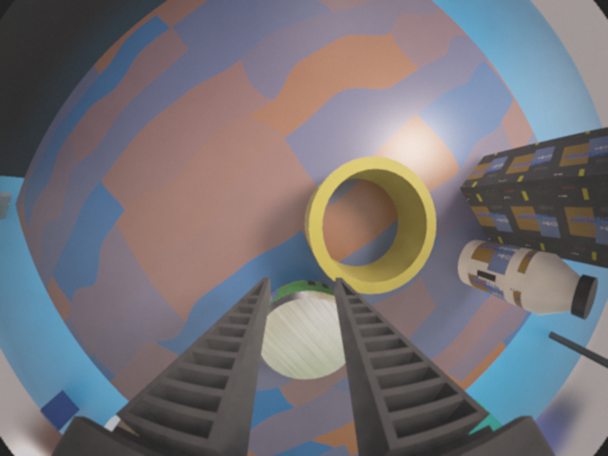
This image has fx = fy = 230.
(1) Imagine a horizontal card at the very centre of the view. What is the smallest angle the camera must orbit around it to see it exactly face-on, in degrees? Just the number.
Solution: 5
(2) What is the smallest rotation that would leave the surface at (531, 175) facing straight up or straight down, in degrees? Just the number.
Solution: 90
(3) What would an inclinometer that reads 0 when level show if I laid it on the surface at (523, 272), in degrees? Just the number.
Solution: 89
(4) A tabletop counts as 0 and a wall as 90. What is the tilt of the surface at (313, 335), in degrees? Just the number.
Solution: 0
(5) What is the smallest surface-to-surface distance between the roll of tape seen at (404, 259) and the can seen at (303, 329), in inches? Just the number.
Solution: 0.5
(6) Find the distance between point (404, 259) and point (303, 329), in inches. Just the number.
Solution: 3.6
